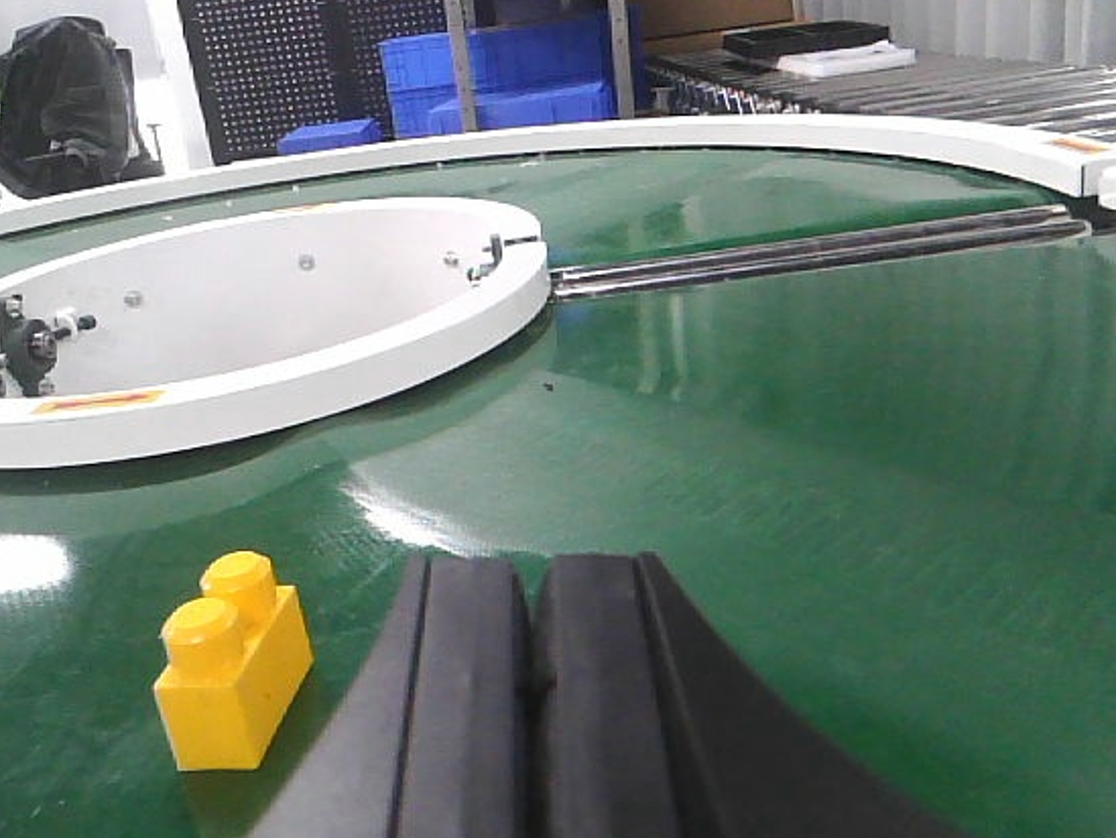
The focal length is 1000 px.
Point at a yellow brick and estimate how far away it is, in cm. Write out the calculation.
Location: (230, 662)
Edges: (233, 552), (233, 769)
Apparent size = 769 - 552 = 217 px
Actual size ~ 7.8 cm
Distance from the camera = focal length * actual size / apparent size = 1000 * 7.8 / 217 = 35.9 cm
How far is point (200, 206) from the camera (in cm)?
161.9
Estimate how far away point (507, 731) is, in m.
0.09
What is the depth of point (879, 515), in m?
0.47
